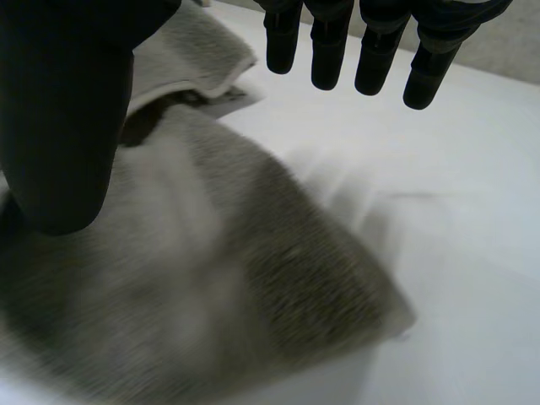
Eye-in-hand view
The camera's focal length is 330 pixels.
Input: please estimate depth for the spot at [378, 359]
(A) 1056 mm
(B) 293 mm
(C) 556 mm
(D) 154 mm
Output: (D)
Input: Find the distance between the spot at [353, 391] and the camera.
(A) 69 mm
(B) 100 mm
(C) 145 mm
Output: (C)
Input: How far apart, point to point, are the spot at [494, 38] and the spot at [378, 359]?
(A) 624 mm
(B) 438 mm
Output: (A)
